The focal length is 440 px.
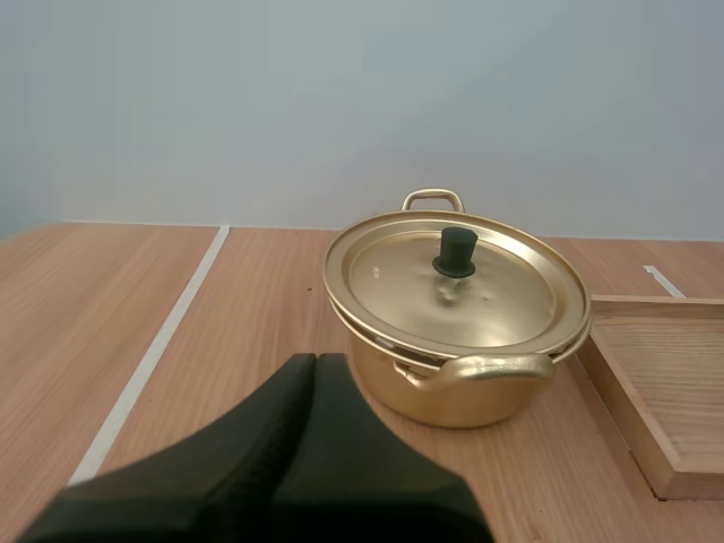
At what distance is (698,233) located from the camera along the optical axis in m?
0.502

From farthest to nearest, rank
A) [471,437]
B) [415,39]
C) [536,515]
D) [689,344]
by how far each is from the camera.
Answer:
[415,39]
[689,344]
[471,437]
[536,515]

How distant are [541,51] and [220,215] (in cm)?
36.3

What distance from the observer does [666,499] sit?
0.238m

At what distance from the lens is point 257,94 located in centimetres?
41.8

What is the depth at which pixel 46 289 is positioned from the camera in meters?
0.380

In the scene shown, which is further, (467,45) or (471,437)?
(467,45)

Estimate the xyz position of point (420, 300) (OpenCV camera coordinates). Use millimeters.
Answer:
(30, 18, 263)

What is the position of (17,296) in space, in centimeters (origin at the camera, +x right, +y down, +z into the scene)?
(-29.9, 2.3, 36.9)

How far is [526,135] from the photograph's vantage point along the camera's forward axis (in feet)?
1.445

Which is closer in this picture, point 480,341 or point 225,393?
point 480,341

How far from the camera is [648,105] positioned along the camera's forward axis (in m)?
0.424

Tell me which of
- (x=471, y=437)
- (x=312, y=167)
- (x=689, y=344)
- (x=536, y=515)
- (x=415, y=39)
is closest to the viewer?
(x=536, y=515)

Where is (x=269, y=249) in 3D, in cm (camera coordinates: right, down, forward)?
(-10.4, -2.2, 45.5)

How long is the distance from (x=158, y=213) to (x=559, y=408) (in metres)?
0.438

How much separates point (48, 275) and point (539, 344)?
0.421m

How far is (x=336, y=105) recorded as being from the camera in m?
0.424

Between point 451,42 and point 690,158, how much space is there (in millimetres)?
282

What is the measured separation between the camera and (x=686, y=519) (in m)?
0.229

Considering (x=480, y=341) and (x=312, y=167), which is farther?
(x=312, y=167)

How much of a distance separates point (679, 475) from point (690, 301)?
7.27 inches

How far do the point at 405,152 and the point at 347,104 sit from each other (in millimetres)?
75

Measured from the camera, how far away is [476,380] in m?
0.195
